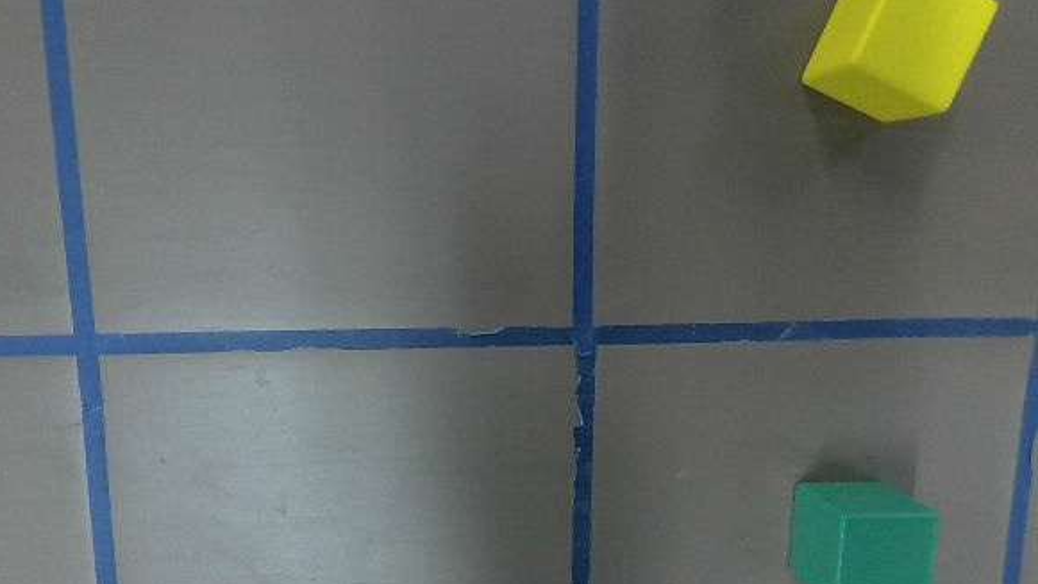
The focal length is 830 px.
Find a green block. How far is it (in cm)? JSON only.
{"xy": [865, 543], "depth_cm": 39.0}
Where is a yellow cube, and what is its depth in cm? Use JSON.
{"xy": [904, 31], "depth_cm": 34.8}
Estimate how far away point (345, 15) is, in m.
0.378
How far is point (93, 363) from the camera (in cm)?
40.0
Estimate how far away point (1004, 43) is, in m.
0.401
